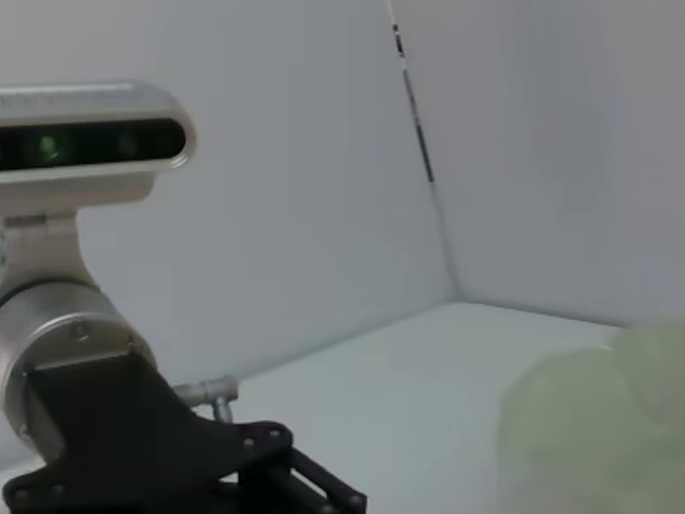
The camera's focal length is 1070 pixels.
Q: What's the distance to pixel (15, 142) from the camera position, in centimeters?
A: 34.7 cm.
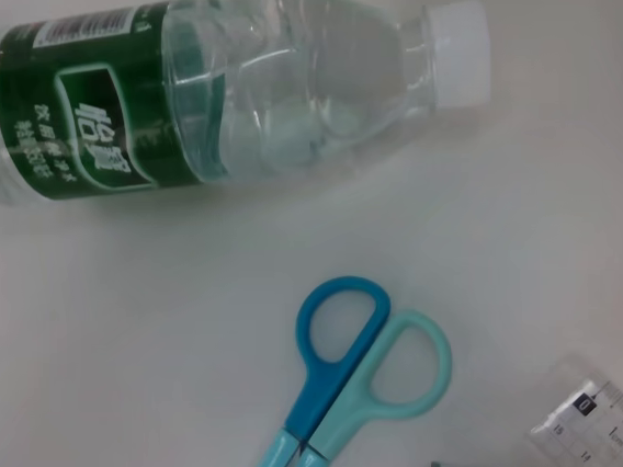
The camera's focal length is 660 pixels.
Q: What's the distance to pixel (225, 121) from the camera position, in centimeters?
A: 20.0 cm.
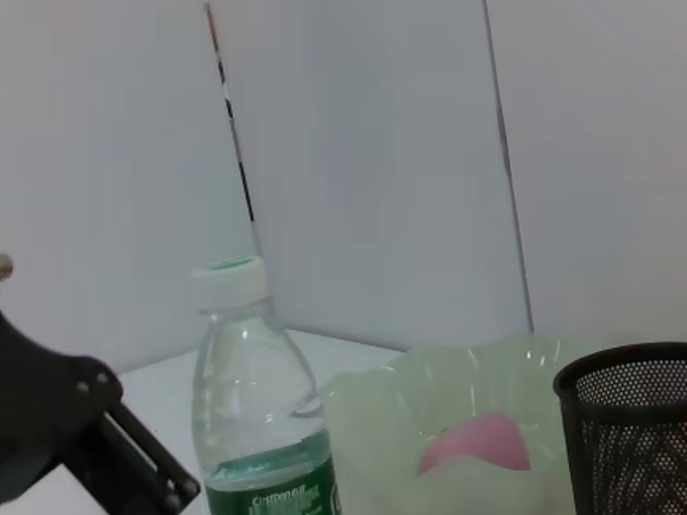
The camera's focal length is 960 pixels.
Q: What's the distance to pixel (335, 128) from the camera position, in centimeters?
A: 87.8 cm.
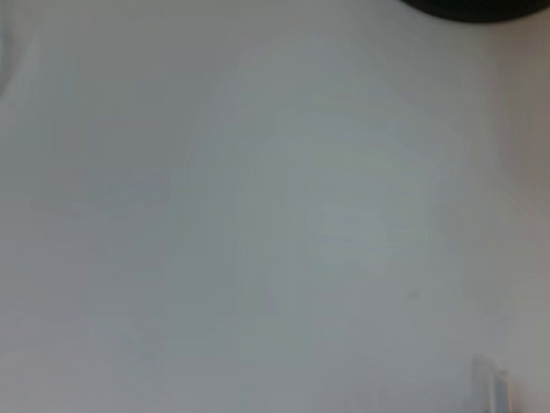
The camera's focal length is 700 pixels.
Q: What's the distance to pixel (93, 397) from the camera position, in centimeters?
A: 19.9 cm.
